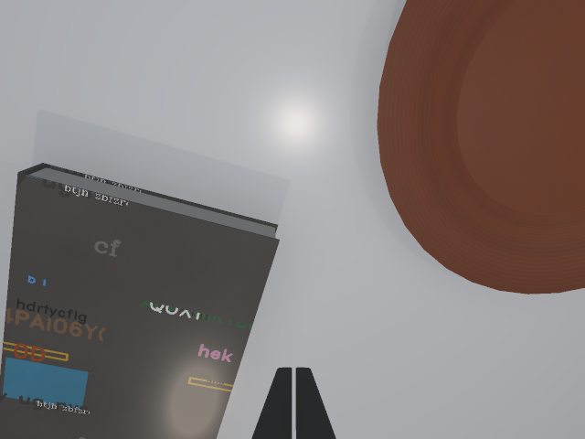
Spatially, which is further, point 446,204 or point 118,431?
point 118,431

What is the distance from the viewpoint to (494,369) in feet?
0.952

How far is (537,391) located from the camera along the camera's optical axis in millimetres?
301

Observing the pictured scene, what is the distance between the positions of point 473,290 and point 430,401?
0.097m

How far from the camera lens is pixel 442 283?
26.2 centimetres

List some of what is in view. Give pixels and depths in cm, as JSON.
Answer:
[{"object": "plate", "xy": [490, 138], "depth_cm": 22.6}, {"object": "book", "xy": [124, 310], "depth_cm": 22.3}]

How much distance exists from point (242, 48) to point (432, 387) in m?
0.267

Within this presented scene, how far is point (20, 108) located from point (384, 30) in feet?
0.648

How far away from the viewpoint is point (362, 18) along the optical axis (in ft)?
0.668

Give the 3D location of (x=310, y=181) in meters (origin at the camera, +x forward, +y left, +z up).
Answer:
(0.231, -0.011, 0.023)

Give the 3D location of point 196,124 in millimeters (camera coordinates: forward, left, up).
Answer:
(216, 53, 53)

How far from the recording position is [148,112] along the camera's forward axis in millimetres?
212

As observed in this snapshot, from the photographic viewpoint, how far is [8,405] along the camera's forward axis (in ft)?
0.786

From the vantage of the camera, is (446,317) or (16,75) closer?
(16,75)

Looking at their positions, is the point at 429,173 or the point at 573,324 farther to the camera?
the point at 573,324

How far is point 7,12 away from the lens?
0.191 metres

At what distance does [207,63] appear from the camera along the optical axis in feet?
0.674
